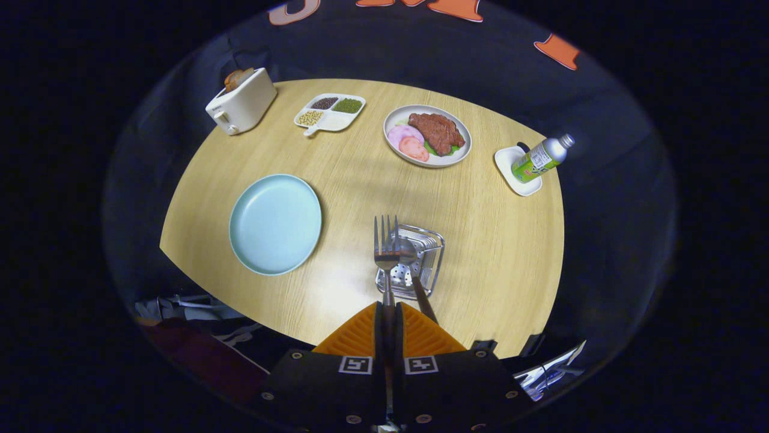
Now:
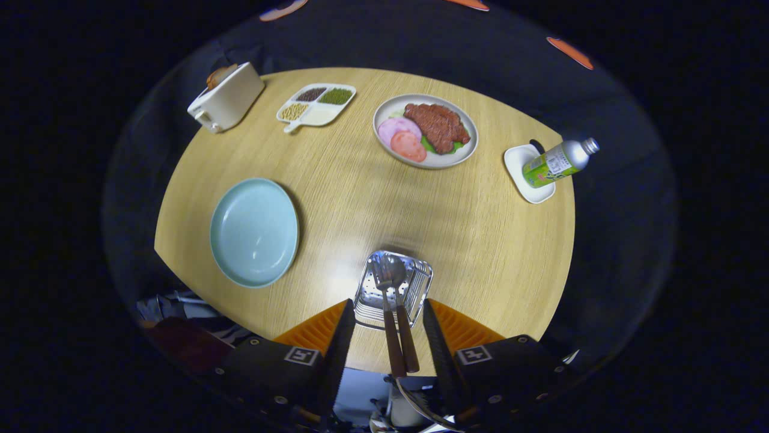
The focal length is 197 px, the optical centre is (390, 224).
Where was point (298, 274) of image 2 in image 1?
[319, 261]
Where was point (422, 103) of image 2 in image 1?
[423, 112]
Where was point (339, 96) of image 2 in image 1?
[350, 105]
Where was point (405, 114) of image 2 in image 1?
[409, 122]
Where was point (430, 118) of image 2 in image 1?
[431, 125]
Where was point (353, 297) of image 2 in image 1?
[370, 280]
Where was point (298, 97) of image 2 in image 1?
[312, 105]
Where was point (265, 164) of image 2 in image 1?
[285, 164]
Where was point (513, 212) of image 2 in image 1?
[506, 203]
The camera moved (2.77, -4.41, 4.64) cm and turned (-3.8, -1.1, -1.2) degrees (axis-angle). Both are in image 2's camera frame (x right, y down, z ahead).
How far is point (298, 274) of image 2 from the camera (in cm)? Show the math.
In image 1: (319, 261)
Lens distortion: too large to triangulate
Estimated depth ≈ 28.9 cm
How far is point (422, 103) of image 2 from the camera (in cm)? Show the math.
In image 1: (423, 112)
Lens distortion: too large to triangulate
Estimated depth ≈ 34.0 cm
